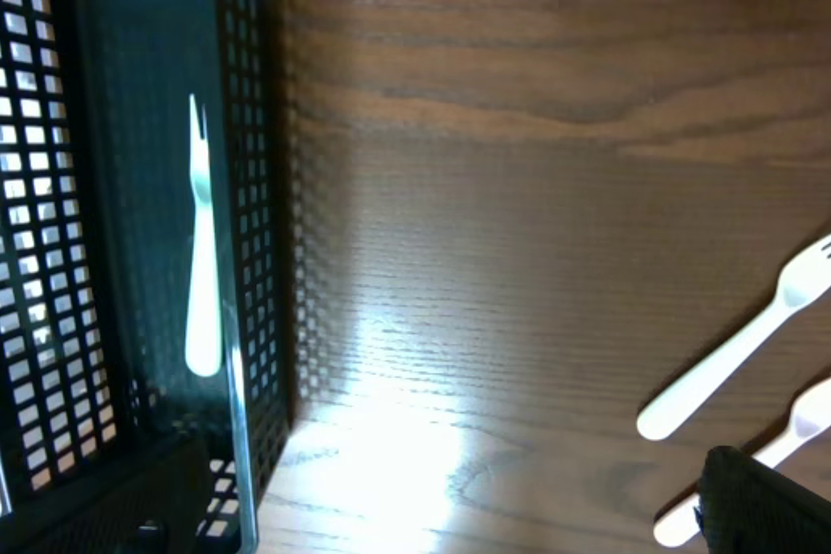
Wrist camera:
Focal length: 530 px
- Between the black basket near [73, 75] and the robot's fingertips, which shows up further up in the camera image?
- In the camera image, the black basket near [73, 75] appears further up.
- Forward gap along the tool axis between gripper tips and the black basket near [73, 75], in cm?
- Estimated 21.7 cm.
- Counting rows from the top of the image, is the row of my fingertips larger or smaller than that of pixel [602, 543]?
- The row number is smaller for the fingertips.
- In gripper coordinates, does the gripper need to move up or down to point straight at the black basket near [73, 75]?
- It's up.
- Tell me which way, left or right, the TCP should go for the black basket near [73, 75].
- The answer is left.
